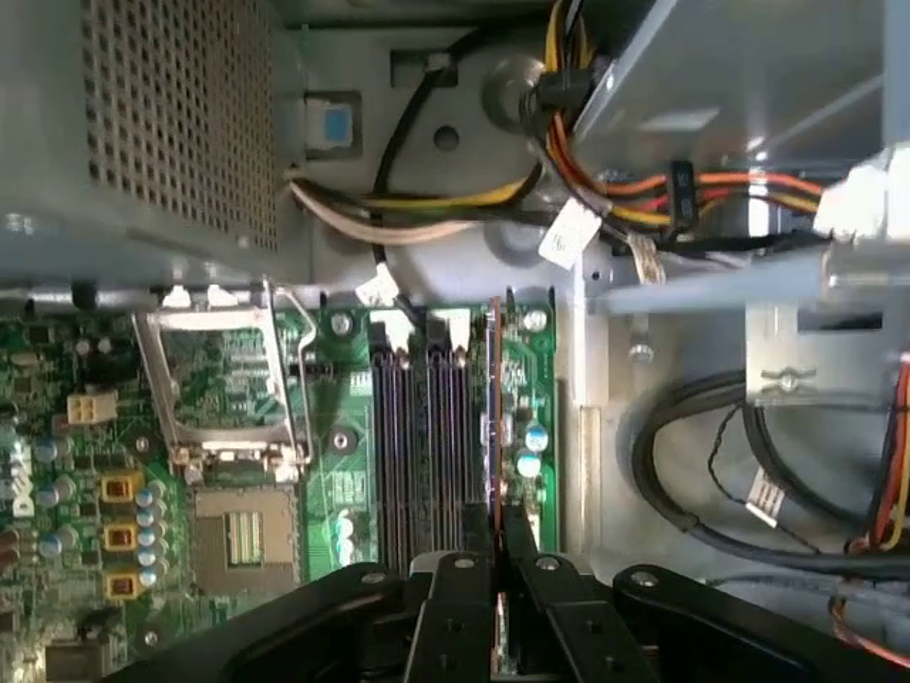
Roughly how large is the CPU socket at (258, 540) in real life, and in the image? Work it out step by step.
Real size ≈ 3.9 cm
Edges: (193, 542), (297, 539)
Size in the image = √((297 − 193)² + (542 − 539)²) = 104 px
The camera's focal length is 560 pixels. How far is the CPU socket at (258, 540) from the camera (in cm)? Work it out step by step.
Distance from the camera = focal length × real size ÷ size in the image = 560 × 3.9 ÷ 104 = 21.0 cm
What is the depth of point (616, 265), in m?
0.213
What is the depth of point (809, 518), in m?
0.222
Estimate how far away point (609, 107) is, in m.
0.141
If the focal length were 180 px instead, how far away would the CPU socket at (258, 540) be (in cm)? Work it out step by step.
Distance from the camera = focal length × real size ÷ size in the image = 180 × 3.9 ÷ 104 = 6.8 cm
